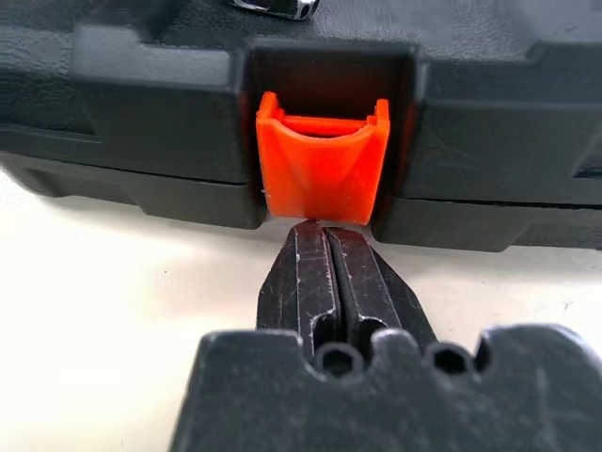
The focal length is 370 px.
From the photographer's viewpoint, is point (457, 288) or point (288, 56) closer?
point (288, 56)

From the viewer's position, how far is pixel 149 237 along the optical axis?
0.414 feet

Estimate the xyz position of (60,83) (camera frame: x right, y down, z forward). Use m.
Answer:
(-0.053, -0.032, 0.082)

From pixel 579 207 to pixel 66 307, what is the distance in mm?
145

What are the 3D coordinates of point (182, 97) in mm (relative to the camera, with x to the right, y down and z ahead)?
(-24, -26, 77)

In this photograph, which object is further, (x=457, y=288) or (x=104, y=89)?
(x=457, y=288)

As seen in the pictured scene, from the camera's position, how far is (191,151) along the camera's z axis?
0.286ft

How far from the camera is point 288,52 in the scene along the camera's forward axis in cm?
7.5

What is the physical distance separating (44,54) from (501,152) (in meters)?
0.10

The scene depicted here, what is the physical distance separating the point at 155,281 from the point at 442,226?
8.7 centimetres

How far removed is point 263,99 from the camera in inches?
3.19

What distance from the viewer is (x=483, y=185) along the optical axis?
3.35 inches

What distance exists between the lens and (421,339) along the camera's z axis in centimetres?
5.8

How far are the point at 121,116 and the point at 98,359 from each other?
6.8 cm

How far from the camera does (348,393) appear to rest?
42 millimetres

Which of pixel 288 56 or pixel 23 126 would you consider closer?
pixel 288 56

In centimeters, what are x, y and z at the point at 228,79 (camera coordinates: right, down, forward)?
(-1.4, -2.9, 7.4)

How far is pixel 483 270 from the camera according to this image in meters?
0.11

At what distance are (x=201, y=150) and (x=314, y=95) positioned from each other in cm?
2.9

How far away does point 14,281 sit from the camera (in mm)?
119

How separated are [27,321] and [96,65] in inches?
3.20
